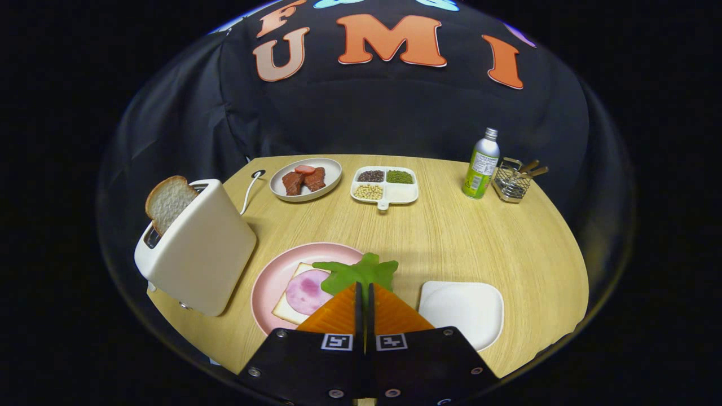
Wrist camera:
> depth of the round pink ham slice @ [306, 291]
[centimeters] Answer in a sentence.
The depth of the round pink ham slice @ [306, 291] is 19.3 centimeters.
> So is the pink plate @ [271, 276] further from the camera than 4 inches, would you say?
yep
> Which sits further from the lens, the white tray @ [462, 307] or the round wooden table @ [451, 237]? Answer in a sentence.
Of the round wooden table @ [451, 237] and the white tray @ [462, 307], the more distant from the viewpoint is the round wooden table.
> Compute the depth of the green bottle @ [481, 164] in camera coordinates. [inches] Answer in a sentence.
In camera coordinates, the green bottle @ [481, 164] has a depth of 13.1 inches.
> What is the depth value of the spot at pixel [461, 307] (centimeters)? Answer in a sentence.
The camera sees the spot at pixel [461, 307] at a depth of 19.2 centimeters.
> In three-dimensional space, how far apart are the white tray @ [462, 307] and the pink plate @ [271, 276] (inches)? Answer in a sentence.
The actual distance between the white tray @ [462, 307] and the pink plate @ [271, 276] is close to 10.9 inches.
